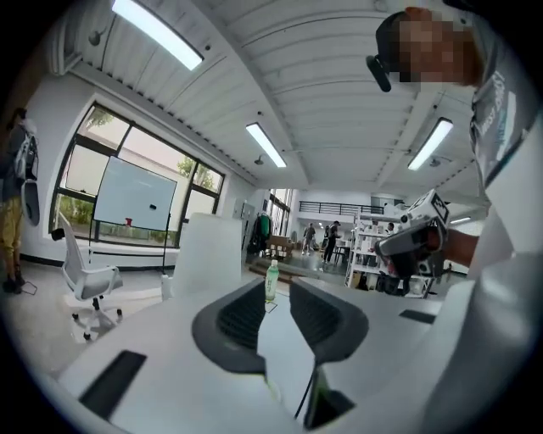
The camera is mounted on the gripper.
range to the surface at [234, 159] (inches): 128
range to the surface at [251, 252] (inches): 155
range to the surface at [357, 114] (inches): 51
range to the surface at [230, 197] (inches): 138
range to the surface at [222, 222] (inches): 9
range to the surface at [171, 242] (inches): 96
